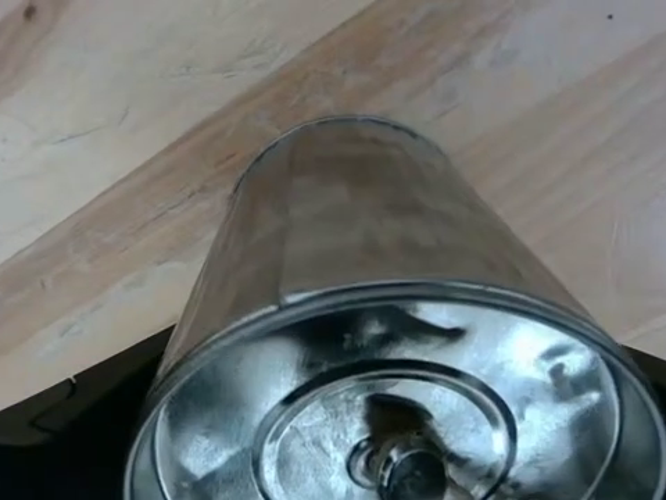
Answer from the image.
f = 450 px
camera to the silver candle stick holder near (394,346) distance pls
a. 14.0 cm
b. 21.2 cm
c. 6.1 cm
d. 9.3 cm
c
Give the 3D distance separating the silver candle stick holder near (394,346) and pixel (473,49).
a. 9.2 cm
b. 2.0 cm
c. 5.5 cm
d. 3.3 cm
a
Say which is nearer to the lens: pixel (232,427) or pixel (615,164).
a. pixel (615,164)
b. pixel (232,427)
b
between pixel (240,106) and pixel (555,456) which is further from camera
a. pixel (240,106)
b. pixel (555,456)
a
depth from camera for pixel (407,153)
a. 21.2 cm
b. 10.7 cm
b
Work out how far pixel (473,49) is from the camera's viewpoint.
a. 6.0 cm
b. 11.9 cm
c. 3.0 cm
b
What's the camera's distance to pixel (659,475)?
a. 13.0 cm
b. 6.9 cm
b
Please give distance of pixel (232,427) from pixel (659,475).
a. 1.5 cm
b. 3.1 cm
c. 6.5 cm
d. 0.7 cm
c
